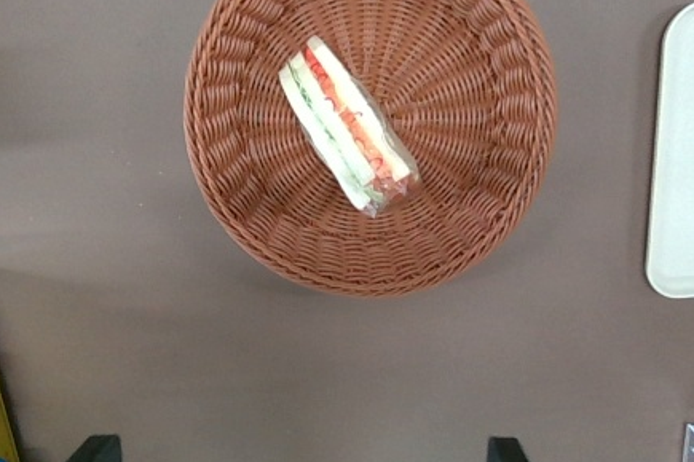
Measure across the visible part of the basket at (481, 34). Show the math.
True size: about 29.1 cm
Edge pixels: (184, 108), (555, 108)
Size in pixels = 555 - 184 = 371 px
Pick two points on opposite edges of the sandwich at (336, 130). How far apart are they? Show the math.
True size: about 5.3 cm
Edge pixels: (313, 147), (373, 105)
Size in pixels = sqrt((373 - 313)^2 + (147 - 105)^2) = 73 px
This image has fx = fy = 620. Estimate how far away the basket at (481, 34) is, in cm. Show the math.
Distance from the camera = focal length * true size / size in pixels = 620 * 29.1 / 371 = 48.6 cm
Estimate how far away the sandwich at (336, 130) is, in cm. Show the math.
Distance from the camera = focal length * true size / size in pixels = 620 * 5.3 / 73 = 45.0 cm
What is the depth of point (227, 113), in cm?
51.5
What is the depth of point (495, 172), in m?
0.530
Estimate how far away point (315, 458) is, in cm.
65.3
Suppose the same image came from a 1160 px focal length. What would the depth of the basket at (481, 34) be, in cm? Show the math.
Distance from the camera = focal length * true size / size in pixels = 1160 * 29.1 / 371 = 91.0 cm
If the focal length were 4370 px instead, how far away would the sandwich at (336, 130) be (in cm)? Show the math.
Distance from the camera = focal length * true size / size in pixels = 4370 * 5.3 / 73 = 317.3 cm
